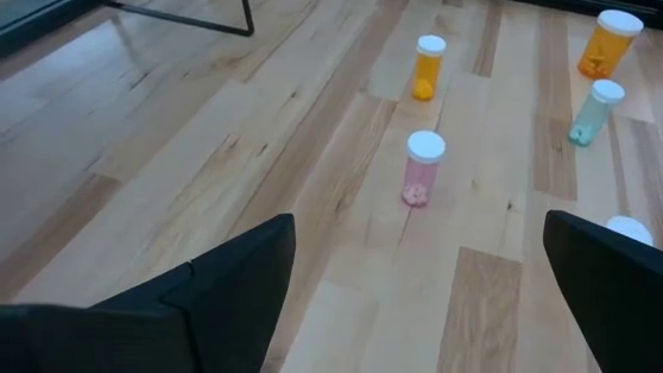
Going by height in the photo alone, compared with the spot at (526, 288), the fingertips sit higher.
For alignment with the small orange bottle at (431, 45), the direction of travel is right.
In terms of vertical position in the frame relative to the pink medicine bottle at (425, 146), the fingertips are further down.
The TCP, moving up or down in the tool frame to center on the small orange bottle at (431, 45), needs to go 3.5 centimeters up.
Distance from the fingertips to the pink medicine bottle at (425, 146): 16.2 centimeters.
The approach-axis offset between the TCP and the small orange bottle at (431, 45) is 28.0 centimeters.
